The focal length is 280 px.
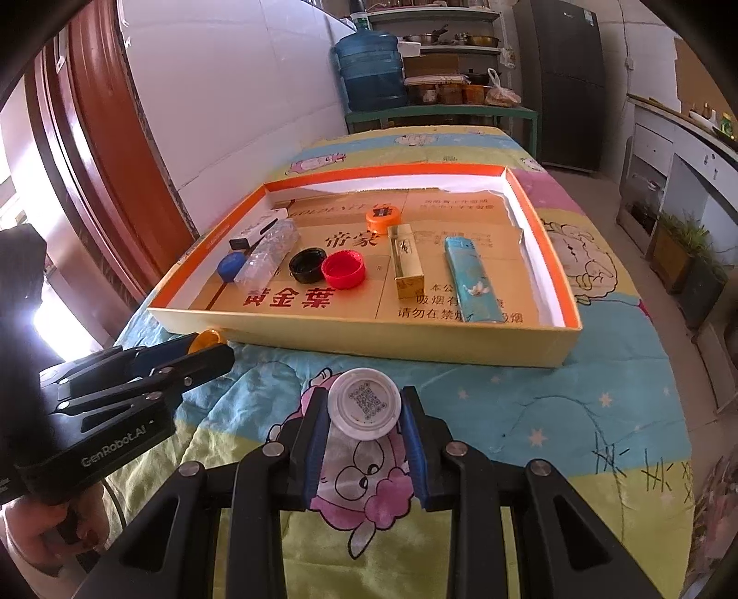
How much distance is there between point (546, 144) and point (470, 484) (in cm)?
234.5

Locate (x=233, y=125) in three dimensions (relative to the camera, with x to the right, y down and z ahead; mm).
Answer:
(-244, -362, 382)

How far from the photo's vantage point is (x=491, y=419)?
0.399 ft

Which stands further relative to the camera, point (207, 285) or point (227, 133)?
point (227, 133)

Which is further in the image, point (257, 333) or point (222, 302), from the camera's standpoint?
point (222, 302)

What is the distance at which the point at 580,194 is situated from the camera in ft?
4.211

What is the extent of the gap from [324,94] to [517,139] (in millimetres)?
1868

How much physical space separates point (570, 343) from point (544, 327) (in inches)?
0.81

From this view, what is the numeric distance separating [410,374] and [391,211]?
14.8 centimetres

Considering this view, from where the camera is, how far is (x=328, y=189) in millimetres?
316

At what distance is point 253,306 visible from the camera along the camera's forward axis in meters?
0.208

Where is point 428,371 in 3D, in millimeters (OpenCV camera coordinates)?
(33, 26, 145)

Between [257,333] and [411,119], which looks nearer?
[257,333]

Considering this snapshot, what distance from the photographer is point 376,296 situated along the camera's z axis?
0.619 feet

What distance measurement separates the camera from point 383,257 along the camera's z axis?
0.212 m

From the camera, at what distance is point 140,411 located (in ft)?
0.255

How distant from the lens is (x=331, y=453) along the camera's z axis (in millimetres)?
125
